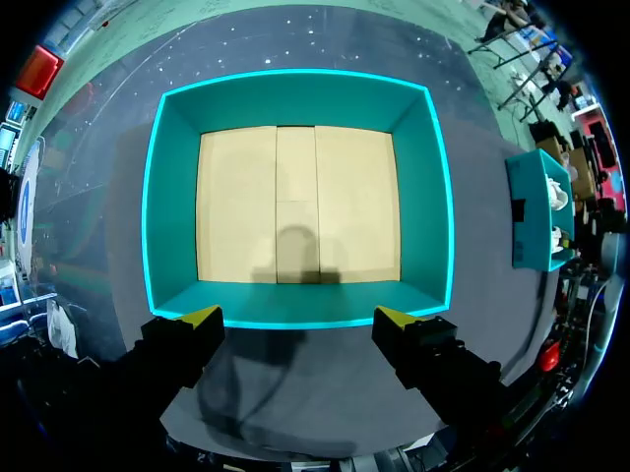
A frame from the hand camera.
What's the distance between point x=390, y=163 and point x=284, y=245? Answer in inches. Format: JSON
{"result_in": 9.2}

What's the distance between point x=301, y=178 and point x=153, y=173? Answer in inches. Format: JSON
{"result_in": 8.9}

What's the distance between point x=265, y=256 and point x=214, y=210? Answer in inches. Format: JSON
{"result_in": 4.6}

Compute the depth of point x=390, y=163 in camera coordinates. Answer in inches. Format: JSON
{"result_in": 13.3}

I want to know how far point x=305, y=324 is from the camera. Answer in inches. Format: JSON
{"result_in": 7.8}

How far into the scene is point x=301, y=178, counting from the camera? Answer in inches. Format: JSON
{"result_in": 13.0}

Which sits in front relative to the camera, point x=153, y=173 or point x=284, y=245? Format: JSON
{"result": "point x=153, y=173"}

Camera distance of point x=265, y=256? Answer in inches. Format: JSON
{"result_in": 13.0}

